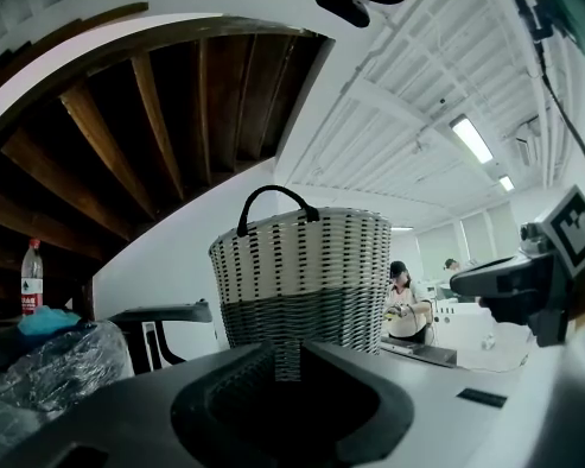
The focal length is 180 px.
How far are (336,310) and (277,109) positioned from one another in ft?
5.507

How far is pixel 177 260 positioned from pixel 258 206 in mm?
927

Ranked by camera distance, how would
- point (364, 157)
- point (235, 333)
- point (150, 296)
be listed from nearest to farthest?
point (235, 333), point (150, 296), point (364, 157)

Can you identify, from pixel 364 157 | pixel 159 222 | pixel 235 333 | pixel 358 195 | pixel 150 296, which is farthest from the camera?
pixel 358 195

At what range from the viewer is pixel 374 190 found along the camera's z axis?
3.281 meters

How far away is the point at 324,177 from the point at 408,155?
4.279 feet

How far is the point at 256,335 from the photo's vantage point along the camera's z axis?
0.902 ft

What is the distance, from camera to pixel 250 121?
1342 mm

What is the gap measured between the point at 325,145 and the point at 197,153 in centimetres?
147.1

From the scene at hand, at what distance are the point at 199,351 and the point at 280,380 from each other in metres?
0.887

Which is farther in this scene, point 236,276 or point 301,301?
point 236,276

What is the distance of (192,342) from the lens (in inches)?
32.62

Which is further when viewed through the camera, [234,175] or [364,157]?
[364,157]

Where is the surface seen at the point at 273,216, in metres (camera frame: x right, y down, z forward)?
(-0.031, -0.029, 0.295)

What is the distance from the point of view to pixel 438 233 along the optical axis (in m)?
4.979

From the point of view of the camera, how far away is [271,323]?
26.9 cm

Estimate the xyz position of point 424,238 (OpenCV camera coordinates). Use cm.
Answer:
(446.5, 5.8, 532.6)

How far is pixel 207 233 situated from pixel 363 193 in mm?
2924

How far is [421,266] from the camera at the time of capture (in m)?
5.223

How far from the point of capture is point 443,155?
87.62 inches

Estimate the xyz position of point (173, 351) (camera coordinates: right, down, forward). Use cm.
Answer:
(-65.4, 63.1, 74.5)

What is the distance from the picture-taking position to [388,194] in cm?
347.7

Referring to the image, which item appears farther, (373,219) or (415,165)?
(415,165)
